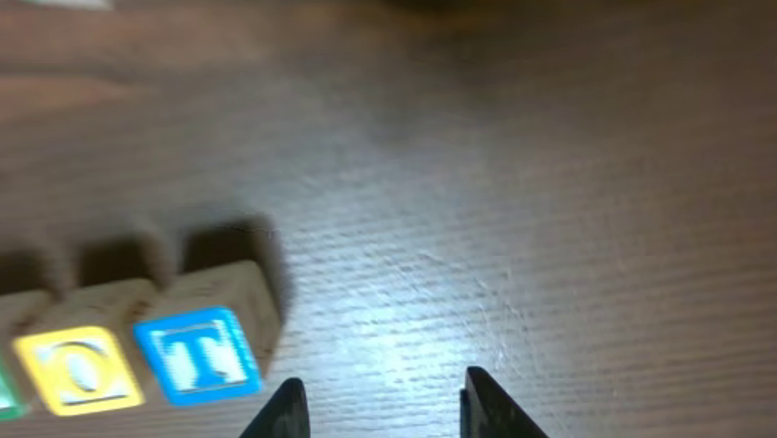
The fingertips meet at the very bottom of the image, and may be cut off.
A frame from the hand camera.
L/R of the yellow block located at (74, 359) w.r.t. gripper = Left.
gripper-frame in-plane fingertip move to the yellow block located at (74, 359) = 88mm to the left, then 22mm down.
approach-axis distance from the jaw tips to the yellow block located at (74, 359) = 44mm.
